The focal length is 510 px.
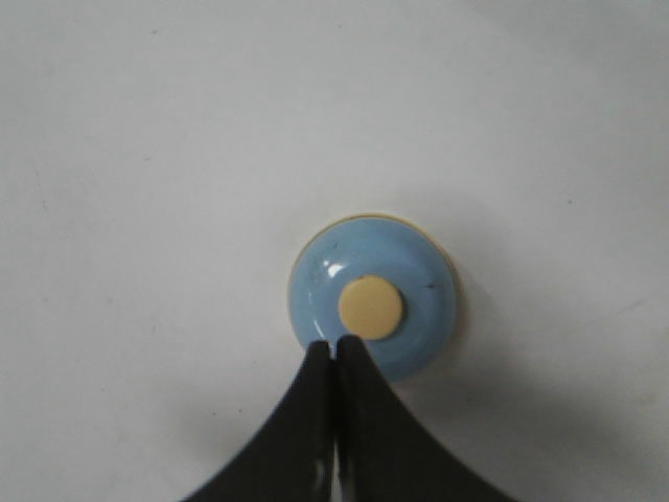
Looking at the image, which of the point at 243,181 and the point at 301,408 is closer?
the point at 301,408

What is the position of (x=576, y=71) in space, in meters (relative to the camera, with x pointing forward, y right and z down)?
(0.200, 0.094, -0.064)

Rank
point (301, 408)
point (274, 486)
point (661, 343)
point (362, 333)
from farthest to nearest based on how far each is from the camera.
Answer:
1. point (661, 343)
2. point (362, 333)
3. point (301, 408)
4. point (274, 486)

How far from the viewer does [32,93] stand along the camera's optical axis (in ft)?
0.71

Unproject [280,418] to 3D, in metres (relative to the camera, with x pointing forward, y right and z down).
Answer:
(0.081, -0.008, 0.028)

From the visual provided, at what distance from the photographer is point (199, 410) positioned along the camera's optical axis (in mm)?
204

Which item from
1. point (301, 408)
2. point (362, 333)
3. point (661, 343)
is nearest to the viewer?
point (301, 408)

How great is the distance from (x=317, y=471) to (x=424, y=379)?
0.14 metres

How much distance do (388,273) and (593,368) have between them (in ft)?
0.30

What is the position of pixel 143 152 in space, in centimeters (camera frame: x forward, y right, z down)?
(21.1, -7.6, -3.5)

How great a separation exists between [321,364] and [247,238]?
114 millimetres

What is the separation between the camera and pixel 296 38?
0.21 meters

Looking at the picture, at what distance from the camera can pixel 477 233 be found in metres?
0.20

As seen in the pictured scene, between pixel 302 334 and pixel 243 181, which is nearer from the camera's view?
pixel 302 334

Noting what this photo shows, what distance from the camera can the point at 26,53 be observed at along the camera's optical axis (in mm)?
217

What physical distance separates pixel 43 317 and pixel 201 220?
75 mm

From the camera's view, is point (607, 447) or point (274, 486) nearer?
point (274, 486)

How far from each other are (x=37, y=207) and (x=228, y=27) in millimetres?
108

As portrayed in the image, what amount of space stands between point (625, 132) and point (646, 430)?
0.11m

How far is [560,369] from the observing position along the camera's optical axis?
196 millimetres

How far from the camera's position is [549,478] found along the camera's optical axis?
195 mm

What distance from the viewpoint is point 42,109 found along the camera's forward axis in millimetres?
215

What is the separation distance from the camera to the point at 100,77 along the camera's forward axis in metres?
0.21
